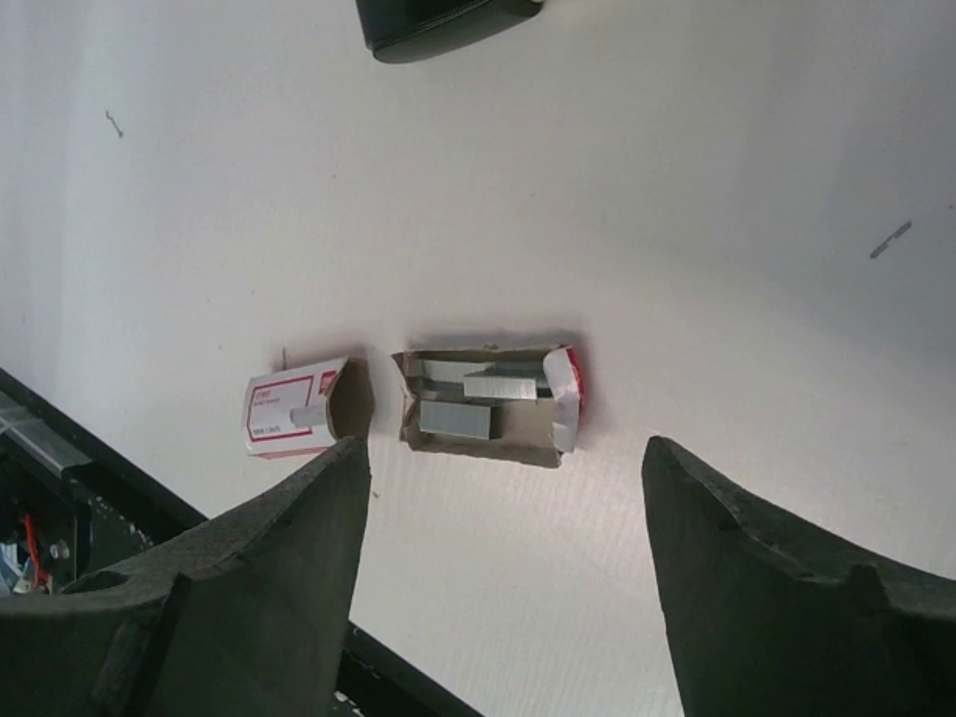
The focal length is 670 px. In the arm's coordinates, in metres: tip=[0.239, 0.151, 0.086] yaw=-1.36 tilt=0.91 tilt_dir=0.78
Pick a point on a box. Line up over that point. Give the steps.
Box: at (308, 404)
Where the gripper would land: (651, 391)
Gap right in the picture ≈ -0.144 m
Gap up in the picture ≈ -0.017 m
Picture right, in the arm's axes = (cos(yaw), sin(yaw)) = (cos(-1.36), sin(-1.36)) = (0.209, -0.978)
Picture up, in the arm's axes = (-sin(yaw), cos(yaw)) = (0.978, 0.209)
Move = gap right × picture right + gap up × picture up = -0.144 × (0.209, -0.978) + (-0.017) × (0.978, 0.209) = (-0.047, 0.137) m
Target = tip + move = (0.239, 0.151) + (-0.047, 0.137) = (0.192, 0.288) m
Distance to move = √((-0.047)² + 0.137²) = 0.145 m
Lined up to begin with (within 0.02 m)? 0.145 ≥ 0.02, so no
